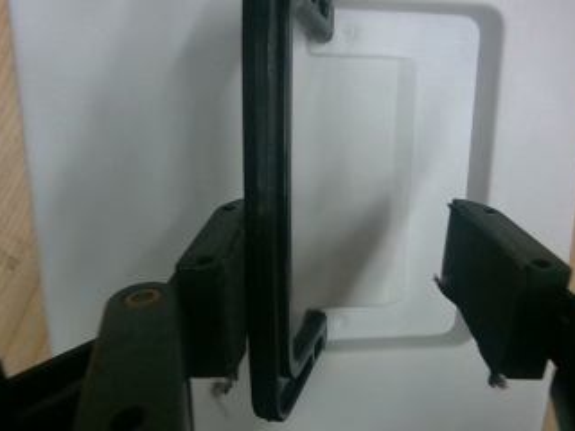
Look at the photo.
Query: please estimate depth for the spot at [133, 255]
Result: Depth: 117 millimetres.
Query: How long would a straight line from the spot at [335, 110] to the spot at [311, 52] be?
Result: ~19 millimetres
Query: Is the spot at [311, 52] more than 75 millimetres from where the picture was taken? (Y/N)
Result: Y
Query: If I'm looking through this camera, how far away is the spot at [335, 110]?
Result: Roughly 126 millimetres.
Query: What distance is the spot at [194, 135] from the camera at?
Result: Roughly 123 millimetres from the viewpoint.
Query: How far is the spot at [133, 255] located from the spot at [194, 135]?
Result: Close to 40 millimetres.
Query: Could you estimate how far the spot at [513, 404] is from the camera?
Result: Around 136 millimetres.
